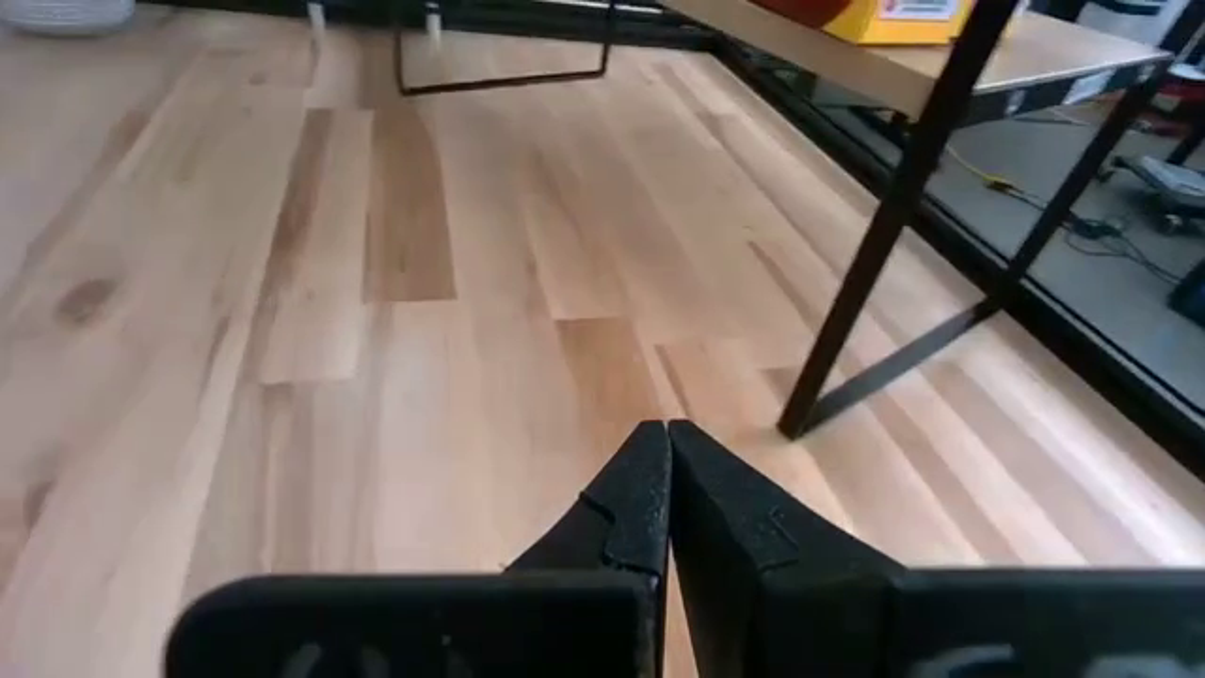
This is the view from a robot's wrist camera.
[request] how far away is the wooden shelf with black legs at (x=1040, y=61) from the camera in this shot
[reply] Approx. 8.3 inches.
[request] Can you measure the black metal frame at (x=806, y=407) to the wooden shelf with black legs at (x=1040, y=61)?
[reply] Approx. 5.8 inches.
